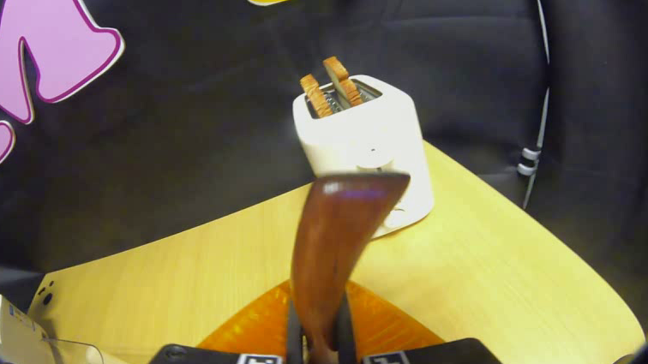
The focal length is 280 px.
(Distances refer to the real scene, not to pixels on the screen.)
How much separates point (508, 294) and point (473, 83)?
0.362m

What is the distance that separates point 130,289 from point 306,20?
55.7 centimetres

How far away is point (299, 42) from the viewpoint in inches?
12.77

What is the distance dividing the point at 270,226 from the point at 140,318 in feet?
0.890

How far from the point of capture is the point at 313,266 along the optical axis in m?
0.092

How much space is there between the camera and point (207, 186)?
0.419 metres

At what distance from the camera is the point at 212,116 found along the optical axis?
34.6 cm

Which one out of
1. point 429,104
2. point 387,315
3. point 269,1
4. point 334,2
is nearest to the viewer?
point 387,315

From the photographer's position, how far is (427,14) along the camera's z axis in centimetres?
31.2

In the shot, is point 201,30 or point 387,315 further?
point 201,30

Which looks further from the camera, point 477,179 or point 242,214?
point 242,214

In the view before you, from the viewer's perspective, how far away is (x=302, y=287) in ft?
0.317

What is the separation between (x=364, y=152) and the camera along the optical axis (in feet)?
0.775

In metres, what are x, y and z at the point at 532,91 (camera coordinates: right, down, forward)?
(0.381, -0.175, 0.360)

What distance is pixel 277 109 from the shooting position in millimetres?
380

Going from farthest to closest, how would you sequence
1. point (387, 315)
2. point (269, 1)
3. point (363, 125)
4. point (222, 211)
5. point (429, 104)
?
point (222, 211), point (429, 104), point (269, 1), point (363, 125), point (387, 315)

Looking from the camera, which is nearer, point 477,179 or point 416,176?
point 416,176

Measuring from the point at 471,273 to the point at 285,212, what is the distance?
0.943 ft

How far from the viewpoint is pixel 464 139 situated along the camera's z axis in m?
0.449

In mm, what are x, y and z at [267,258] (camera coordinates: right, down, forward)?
(-74, 117, 348)

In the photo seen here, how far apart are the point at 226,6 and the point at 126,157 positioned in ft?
0.914

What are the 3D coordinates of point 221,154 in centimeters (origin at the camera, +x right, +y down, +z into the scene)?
(-15.5, -4.6, 39.2)

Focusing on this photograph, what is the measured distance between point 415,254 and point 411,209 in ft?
0.184
